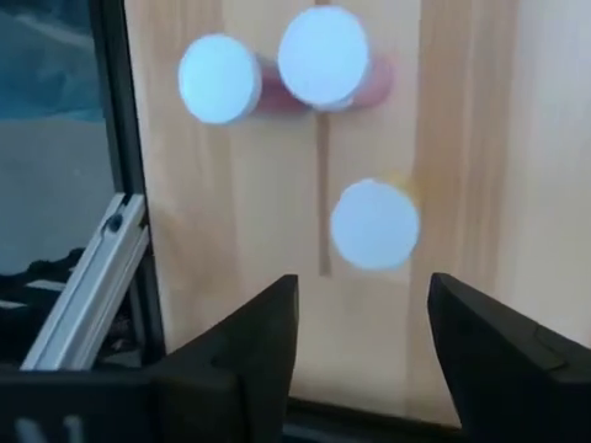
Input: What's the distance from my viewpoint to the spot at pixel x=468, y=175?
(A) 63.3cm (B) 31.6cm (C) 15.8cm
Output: C
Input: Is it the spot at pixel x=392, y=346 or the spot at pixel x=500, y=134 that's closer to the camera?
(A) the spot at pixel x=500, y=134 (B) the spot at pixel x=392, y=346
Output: A
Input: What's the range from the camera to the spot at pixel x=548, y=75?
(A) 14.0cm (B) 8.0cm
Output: A
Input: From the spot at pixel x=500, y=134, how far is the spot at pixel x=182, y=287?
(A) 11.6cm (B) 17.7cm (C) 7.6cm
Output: B
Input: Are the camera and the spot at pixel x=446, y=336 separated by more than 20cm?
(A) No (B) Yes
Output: A
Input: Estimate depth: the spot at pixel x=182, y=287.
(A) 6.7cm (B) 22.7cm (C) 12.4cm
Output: B
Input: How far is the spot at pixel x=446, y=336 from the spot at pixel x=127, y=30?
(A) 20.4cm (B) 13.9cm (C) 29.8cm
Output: A
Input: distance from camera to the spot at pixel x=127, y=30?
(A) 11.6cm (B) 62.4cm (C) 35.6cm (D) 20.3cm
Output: D
